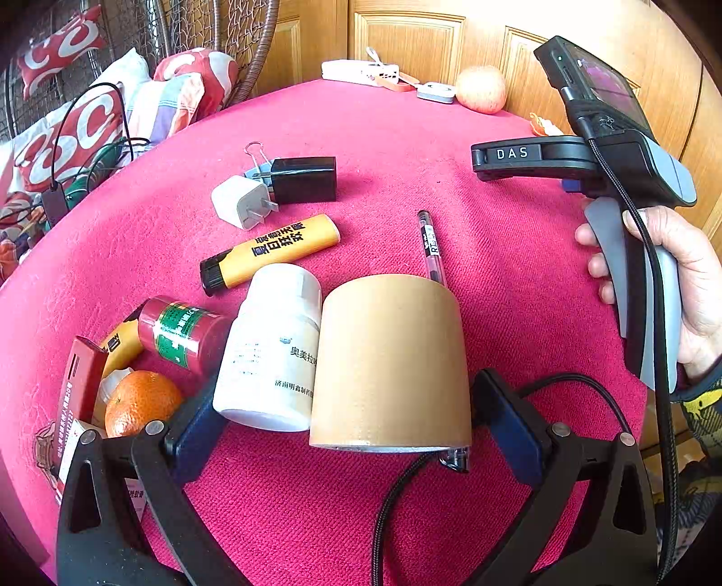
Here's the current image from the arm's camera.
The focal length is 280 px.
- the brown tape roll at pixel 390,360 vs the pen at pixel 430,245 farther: the pen
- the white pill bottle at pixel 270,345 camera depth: 8.6 centimeters
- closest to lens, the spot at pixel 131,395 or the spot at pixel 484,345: the spot at pixel 131,395
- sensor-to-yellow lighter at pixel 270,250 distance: 13.7 centimeters
